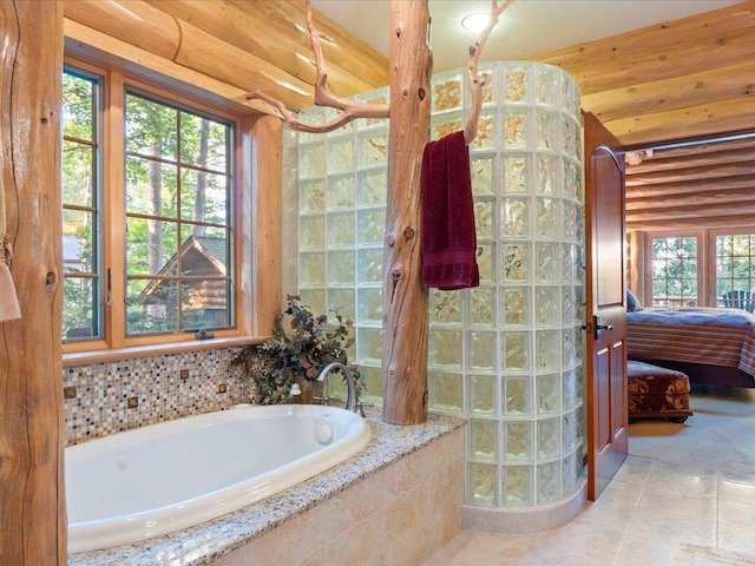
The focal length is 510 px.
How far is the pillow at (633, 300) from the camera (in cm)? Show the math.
Endpoints: (629, 289), (631, 312)
Physical size ≈ 28.3 cm
Size in the image = √((631 − 629)² + (312 − 289)²) = 23 px
Distance from the camera = focal length × physical size / size in the image = 510 × 28.3 / 23 = 627.5 cm
